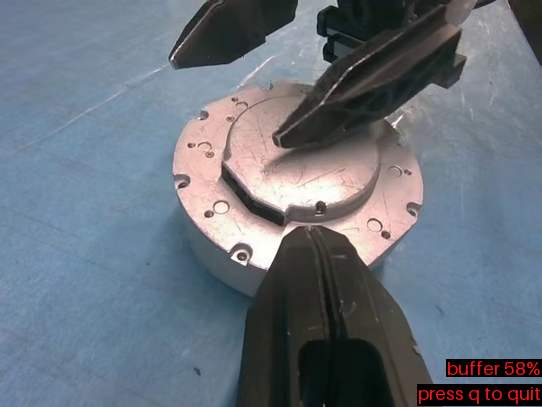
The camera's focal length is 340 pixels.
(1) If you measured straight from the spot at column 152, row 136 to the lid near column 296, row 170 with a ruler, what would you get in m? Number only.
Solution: 0.114
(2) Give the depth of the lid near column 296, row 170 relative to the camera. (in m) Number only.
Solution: 0.115
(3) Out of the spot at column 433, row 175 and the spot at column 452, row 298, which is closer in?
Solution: spot at column 452, row 298
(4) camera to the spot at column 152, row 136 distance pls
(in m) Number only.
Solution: 0.194
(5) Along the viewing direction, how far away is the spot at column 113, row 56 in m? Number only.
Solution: 0.256
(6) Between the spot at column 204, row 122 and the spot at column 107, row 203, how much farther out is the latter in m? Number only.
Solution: 0.025
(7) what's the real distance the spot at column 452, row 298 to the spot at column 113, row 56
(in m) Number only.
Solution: 0.279
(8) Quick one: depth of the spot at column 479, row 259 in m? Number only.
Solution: 0.156
